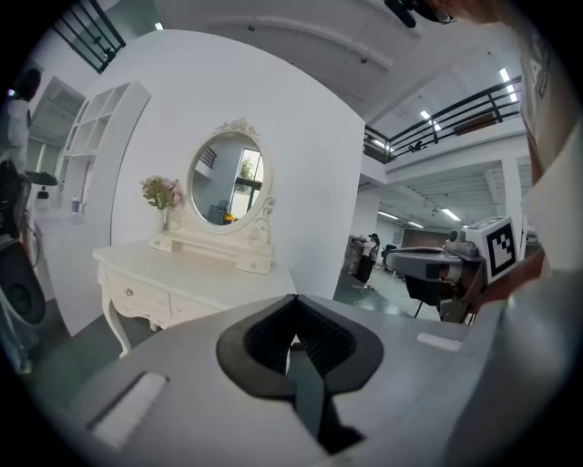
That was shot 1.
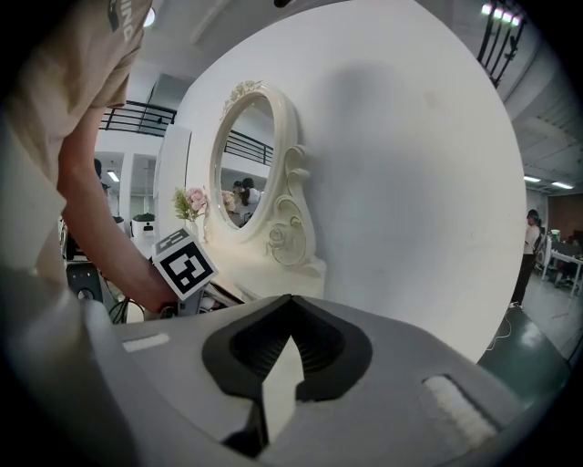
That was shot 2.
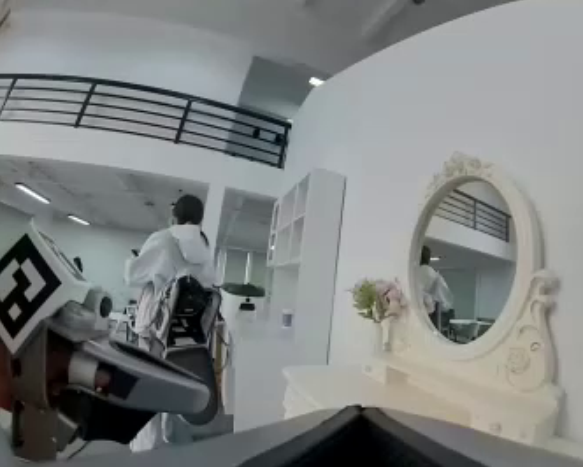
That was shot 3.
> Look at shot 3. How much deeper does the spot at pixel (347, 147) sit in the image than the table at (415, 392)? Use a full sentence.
From the viewpoint, the spot at pixel (347, 147) is farther than the table at (415, 392) by approximately 107.9 centimetres.
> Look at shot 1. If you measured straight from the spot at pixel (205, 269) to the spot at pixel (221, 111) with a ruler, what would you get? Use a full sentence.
The segment joining the spot at pixel (205, 269) and the spot at pixel (221, 111) has a length of 95.6 centimetres.
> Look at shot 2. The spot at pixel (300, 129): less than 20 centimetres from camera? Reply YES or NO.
NO
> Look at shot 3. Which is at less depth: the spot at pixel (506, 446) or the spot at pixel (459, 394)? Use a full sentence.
The nearer to the camera, of the spot at pixel (506, 446) and the spot at pixel (459, 394), is the spot at pixel (506, 446).
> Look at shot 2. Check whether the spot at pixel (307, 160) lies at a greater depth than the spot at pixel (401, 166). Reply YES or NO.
YES
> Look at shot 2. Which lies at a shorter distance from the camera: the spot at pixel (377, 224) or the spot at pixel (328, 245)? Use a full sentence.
In the comparison between the spot at pixel (377, 224) and the spot at pixel (328, 245), the closer to the camera is the spot at pixel (377, 224).
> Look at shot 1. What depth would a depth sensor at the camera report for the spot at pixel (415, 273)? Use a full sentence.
From the lens, the spot at pixel (415, 273) is about 13.2 centimetres away.
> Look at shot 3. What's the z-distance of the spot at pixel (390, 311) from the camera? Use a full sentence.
The spot at pixel (390, 311) is at a depth of 94.5 centimetres.
